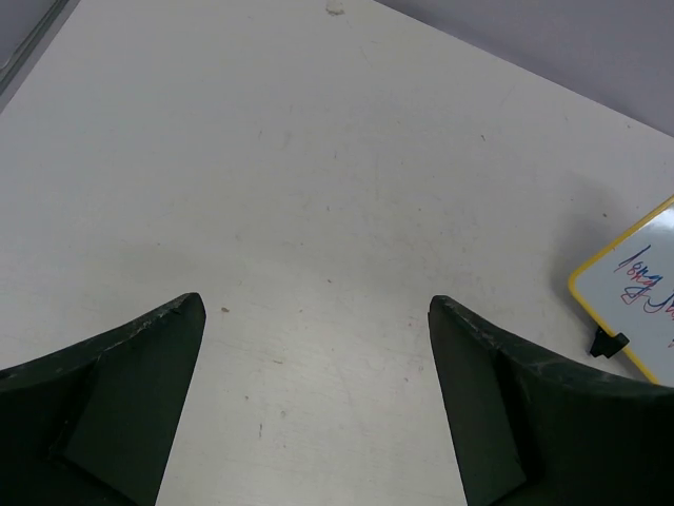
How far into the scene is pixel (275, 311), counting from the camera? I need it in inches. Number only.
15.3

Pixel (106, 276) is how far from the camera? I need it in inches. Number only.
14.0

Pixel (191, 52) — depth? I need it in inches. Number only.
18.2

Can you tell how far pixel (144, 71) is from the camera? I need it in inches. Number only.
17.2

